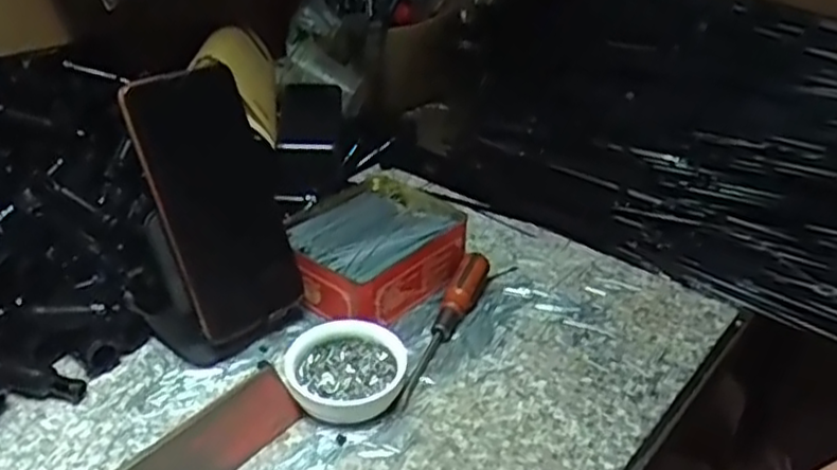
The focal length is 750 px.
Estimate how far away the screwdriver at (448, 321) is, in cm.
50.6
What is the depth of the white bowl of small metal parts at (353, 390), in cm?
46.4
